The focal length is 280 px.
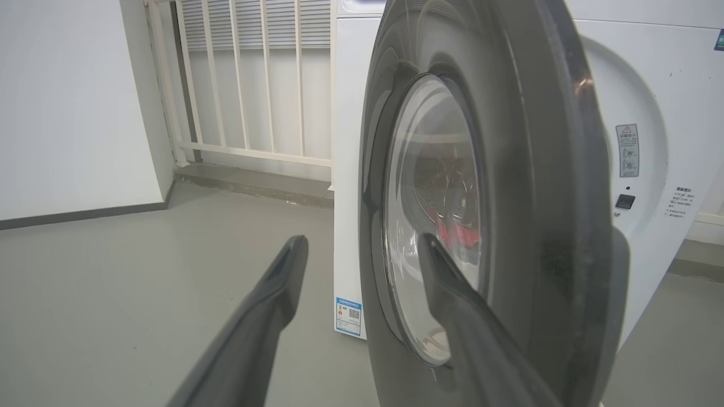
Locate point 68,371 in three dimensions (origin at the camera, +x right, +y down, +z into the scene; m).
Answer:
(-0.697, 0.365, 0.606)

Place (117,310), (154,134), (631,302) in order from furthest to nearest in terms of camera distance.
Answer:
(154,134) > (117,310) > (631,302)

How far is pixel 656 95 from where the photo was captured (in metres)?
0.358

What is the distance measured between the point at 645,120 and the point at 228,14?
166.7cm

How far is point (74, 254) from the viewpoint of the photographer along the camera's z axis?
3.484ft

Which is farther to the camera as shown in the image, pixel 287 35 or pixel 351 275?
pixel 287 35

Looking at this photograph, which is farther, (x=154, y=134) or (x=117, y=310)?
(x=154, y=134)

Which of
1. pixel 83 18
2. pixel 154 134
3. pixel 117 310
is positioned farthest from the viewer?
pixel 154 134

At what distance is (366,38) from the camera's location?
0.450 meters

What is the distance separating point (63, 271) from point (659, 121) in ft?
5.472

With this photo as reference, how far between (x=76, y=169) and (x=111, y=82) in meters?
0.460

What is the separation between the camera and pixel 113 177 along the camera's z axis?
134.9cm

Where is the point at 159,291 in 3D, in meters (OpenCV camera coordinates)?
(-0.670, 0.242, 0.888)

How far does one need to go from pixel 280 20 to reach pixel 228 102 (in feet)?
1.732

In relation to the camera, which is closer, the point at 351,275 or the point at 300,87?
the point at 351,275

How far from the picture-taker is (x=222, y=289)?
0.919m

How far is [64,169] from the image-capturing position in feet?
4.098

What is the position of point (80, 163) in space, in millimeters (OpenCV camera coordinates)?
(-1366, -268, 1267)

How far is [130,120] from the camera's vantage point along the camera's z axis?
1297 millimetres

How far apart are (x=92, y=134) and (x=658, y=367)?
7.534ft

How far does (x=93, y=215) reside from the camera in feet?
4.460

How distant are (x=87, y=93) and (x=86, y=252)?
73.2 centimetres

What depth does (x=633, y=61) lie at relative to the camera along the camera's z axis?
354mm
